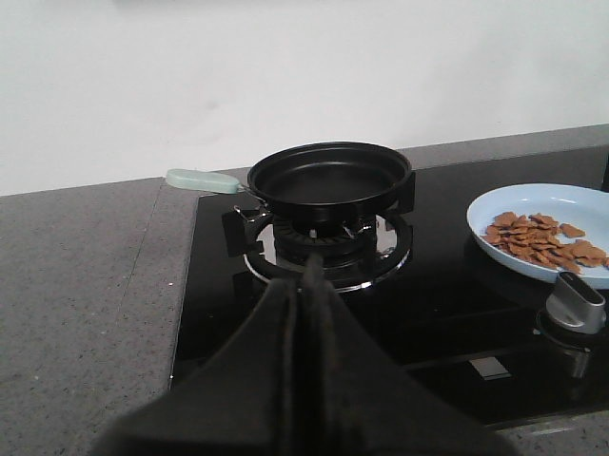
### What distance is the black frying pan at (328, 178) from the camera at?
Around 527 millimetres.

### Check whether the distance from the camera to the spot at pixel (457, 103) exceeds 380 millimetres.
Yes.

### depth from camera for the spot at pixel (99, 351)
Around 394 millimetres.

### Which one is less deep in the scene, the spot at pixel (471, 420) or the spot at pixel (448, 98)?
The spot at pixel (471, 420).

### which one closer to camera, the spot at pixel (201, 48) or the spot at pixel (164, 267)?
The spot at pixel (164, 267).

### How far does the spot at pixel (438, 171) lie from the point of view of this shot?
Around 668 millimetres.

### Using depth, how far is the black frying pan at (328, 178) from the spot at pixel (201, 48)?
Around 285 millimetres.

